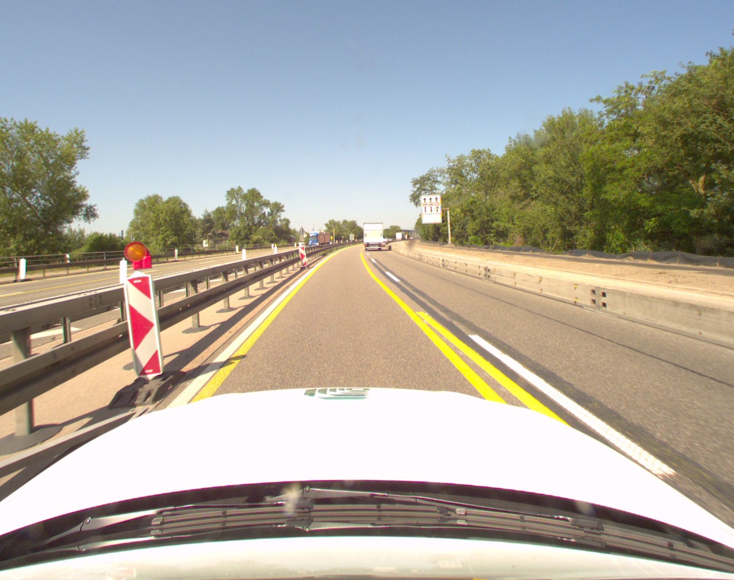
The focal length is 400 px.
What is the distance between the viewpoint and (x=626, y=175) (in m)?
21.2

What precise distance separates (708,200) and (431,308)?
1630 cm

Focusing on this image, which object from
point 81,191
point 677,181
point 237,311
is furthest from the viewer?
point 81,191

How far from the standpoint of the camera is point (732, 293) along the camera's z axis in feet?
34.8

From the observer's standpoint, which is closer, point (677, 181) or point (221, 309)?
point (221, 309)

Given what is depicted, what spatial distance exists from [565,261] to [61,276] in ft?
92.8

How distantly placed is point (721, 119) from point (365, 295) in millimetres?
15224

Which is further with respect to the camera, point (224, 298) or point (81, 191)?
point (81, 191)

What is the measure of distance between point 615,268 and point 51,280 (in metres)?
27.6

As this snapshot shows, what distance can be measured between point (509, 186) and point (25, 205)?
202 ft

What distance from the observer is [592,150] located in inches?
845

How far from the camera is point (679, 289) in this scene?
11.8 metres

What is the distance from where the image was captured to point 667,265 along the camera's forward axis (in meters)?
16.1

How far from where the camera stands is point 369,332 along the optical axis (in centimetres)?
671

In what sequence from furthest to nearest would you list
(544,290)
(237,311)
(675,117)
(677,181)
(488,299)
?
(677,181) → (675,117) → (544,290) → (488,299) → (237,311)

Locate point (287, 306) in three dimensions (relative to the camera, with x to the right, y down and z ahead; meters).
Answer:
(-1.85, 0.36, 9.16)

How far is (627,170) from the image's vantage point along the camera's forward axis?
790 inches

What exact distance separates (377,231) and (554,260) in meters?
27.8

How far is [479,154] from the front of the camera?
60436 millimetres

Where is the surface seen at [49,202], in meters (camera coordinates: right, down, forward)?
(-25.80, -6.90, 29.86)

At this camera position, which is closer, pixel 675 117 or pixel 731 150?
pixel 731 150

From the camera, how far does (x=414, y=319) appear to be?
7.63 metres

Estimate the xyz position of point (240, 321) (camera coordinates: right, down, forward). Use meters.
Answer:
(-2.40, 0.58, 7.52)
